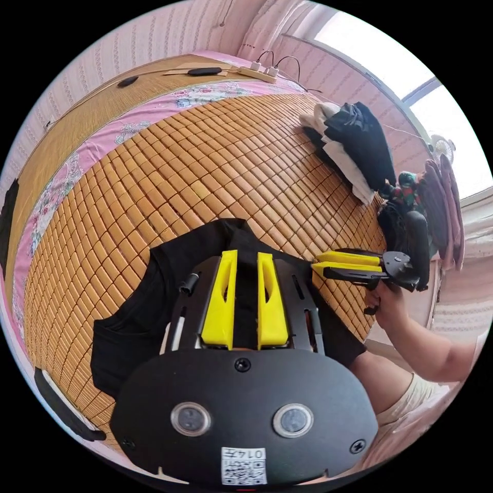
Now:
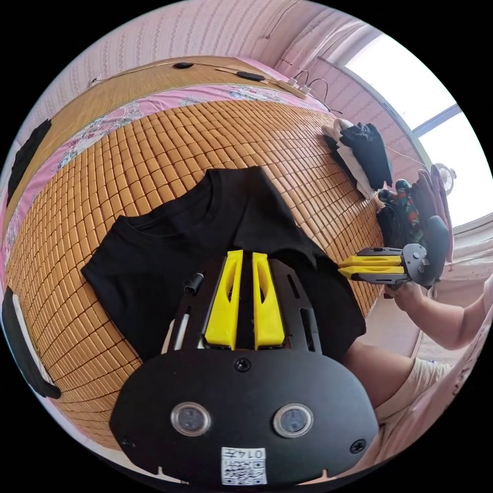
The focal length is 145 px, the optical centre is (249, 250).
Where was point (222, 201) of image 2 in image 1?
[173, 282]
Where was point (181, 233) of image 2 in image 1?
[144, 325]
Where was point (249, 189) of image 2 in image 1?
[202, 256]
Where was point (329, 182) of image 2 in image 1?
[316, 199]
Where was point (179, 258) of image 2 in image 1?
[150, 347]
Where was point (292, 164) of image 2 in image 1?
[262, 189]
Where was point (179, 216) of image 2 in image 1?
[136, 308]
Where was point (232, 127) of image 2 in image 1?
[176, 157]
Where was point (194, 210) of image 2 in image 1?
[148, 300]
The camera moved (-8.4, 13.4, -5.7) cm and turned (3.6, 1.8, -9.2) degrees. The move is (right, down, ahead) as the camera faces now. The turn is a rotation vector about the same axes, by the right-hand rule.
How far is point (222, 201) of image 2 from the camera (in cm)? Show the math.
Match in image 1: (173, 282)
Lens distortion: too large to triangulate
Estimated depth ~ 25.6 cm
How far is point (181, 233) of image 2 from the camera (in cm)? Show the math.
Match in image 1: (144, 325)
Lens distortion: too large to triangulate
Estimated depth ~ 22.7 cm
